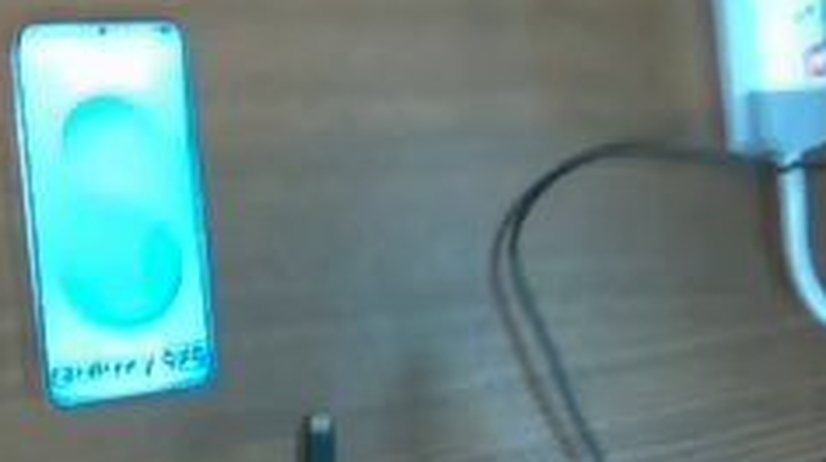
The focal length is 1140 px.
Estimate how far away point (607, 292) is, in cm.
56.1
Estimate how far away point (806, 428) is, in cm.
61.8
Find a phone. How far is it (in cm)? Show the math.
Location: (99, 71)
Edges: (97, 21), (130, 394)
Size in the image = √((130 - 97)² + (394 - 21)²) = 374 px
Physical size ≈ 14.8 cm
Depth = focal length · physical size / size in the image = 1140 · 14.8 / 374 = 45.1 cm
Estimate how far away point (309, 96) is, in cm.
49.5
